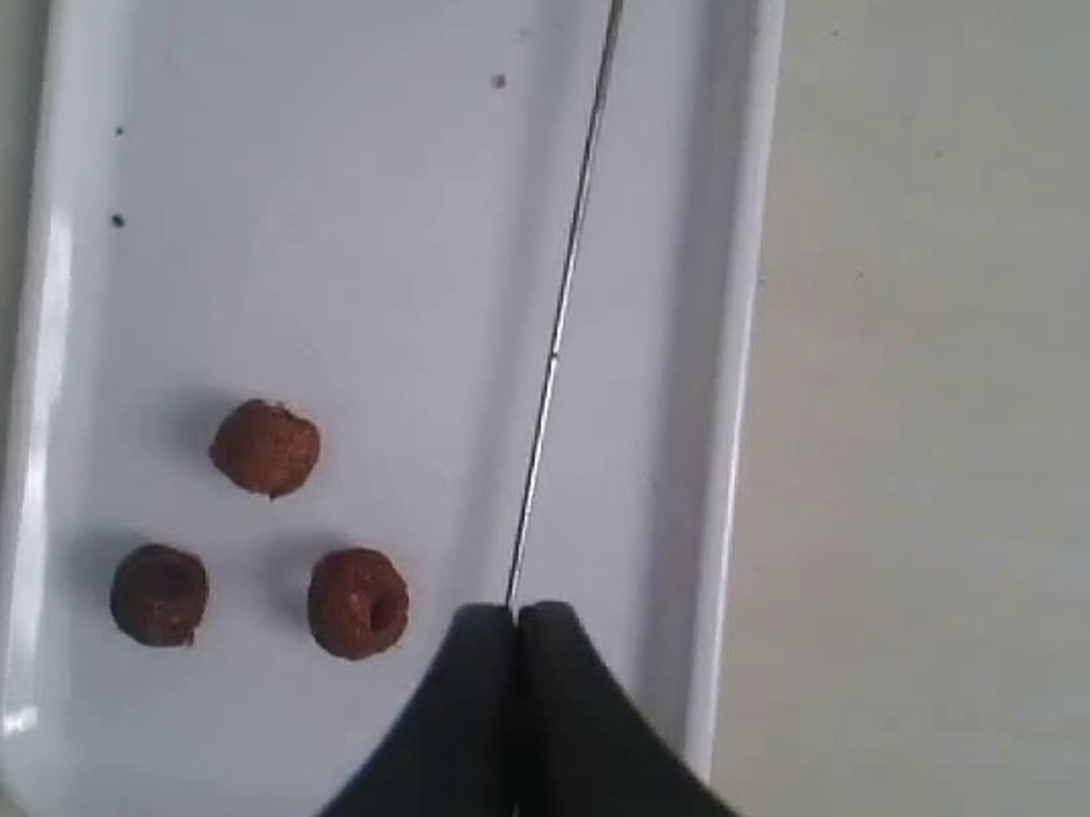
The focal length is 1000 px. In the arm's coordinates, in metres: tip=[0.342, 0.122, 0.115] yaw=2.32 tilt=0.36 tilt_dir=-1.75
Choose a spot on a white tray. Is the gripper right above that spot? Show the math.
White tray: at (342, 206)
Spot straight below the gripper: (617, 502)
Error right in the image ≈ -0.074 m
Error up in the image ≈ 0.073 m
Image right, in the arm's axes = (cos(yaw), sin(yaw)) = (cos(2.32), sin(2.32)) = (-0.681, 0.732)
Image up, in the arm's axes = (-sin(yaw), cos(yaw)) = (-0.732, -0.681)
Move = error right × image right + error up × image up = -0.074 × (-0.681, 0.732) + 0.073 × (-0.732, -0.681) = (-0.003, -0.104) m
New position = tip + move = (0.342, 0.122) + (-0.003, -0.104) = (0.339, 0.018) m
Distance to move = √((-0.003)² + (-0.104)²) = 0.104 m
Lined up (within 0.02 m)? 0.104 ≥ 0.02, so no
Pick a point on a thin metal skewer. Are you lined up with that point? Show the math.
Thin metal skewer: at (615, 11)
Spot straight below the gripper: (617, 502)
Error right in the image ≈ -0.005 m
Error up in the image ≈ 0.121 m
Image right, in the arm's axes = (cos(yaw), sin(yaw)) = (cos(2.32), sin(2.32)) = (-0.681, 0.732)
Image up, in the arm's axes = (-sin(yaw), cos(yaw)) = (-0.732, -0.681)
Move = error right × image right + error up × image up = -0.005 × (-0.681, 0.732) + 0.121 × (-0.732, -0.681) = (-0.085, -0.086) m
New position = tip + move = (0.342, 0.122) + (-0.085, -0.086) = (0.257, 0.036) m
Distance to move = √((-0.085)² + (-0.086)²) = 0.121 m
Lined up (within 0.02 m)? 0.121 ≥ 0.02, so no
